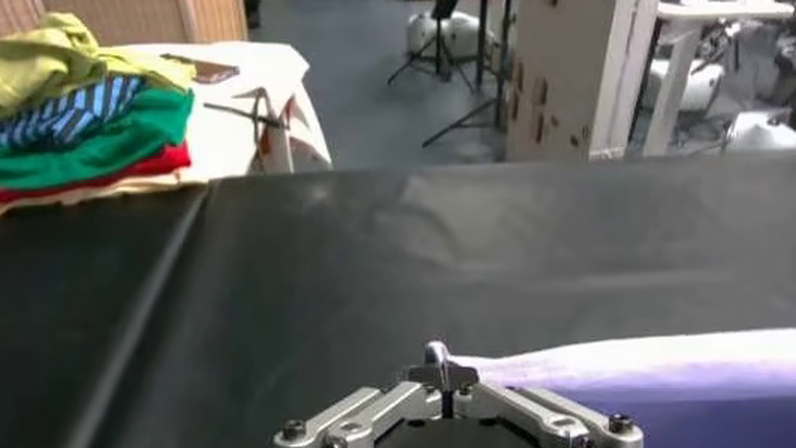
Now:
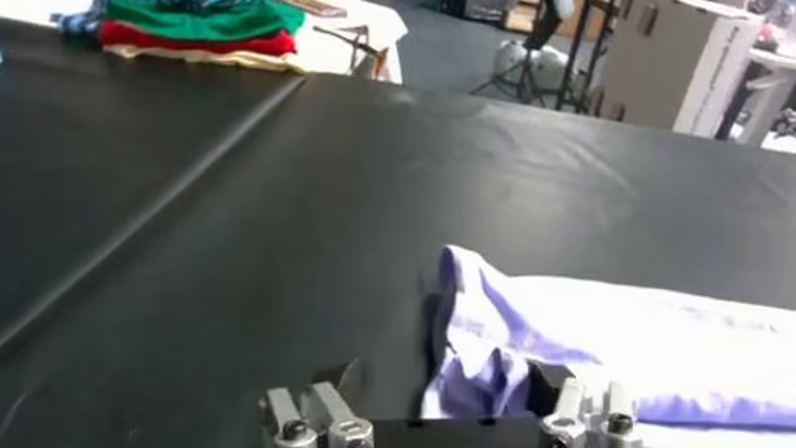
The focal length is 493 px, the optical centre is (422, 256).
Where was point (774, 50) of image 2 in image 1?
[678, 0]
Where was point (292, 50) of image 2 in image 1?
[184, 162]
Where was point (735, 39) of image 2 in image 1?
[640, 2]
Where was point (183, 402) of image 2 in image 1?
out of view
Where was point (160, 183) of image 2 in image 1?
[57, 439]
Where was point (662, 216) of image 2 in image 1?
[618, 300]
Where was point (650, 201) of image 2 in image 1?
[602, 280]
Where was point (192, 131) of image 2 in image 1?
[85, 329]
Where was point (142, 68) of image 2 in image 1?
[13, 233]
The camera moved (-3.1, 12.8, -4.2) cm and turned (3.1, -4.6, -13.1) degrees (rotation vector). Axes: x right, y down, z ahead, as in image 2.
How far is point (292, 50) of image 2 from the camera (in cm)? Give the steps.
In image 1: (184, 162)
Lens distortion: small
Corrected for the turn = (184, 162) rotated by (-3.1, 4.6, 13.1) degrees = (256, 147)
Disparity in y = 147 - 50 = 97 px
Pixels from centre = 147 - 256 = -109 px
Depth = (focal length * move down - pixels from centre * move ahead) / disparity = (493 * 12.8 - (-109) * (-4.2)) / 97 = (6310.4 - 457.8) / 97 = 5852.6 / 97 = 60.3 cm
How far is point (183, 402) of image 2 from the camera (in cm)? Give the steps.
In image 1: out of view, so can't triangulate
Depth by eye ≈ 20.7 cm
